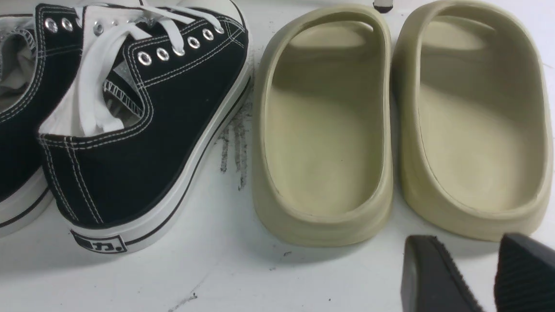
Query: quick q: the point at 413,45 farther from cam than the point at 389,189?
Result: Yep.
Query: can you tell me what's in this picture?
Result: a pair of black canvas sneakers with white laces sits next to a pair of beige-green slip-on shoes on a scuffed white surface, with dark gripper fingers at the bottom right.
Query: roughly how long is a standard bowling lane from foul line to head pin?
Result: about 60 feet, or 18 metres
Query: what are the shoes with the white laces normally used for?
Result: they're worn on the feet for walking around and everyday casual wear.
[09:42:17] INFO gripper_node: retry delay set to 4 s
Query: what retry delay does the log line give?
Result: the retry delay is set to 4 s.
Query: Determine the distance from the sneakers at pixel 134,142 to the point at 346,69. [cm] Round it. Say it as you would aloud.
Result: Eighteen centimetres.
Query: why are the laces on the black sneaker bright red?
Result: they aren't red, the laces on the black sneaker are white.
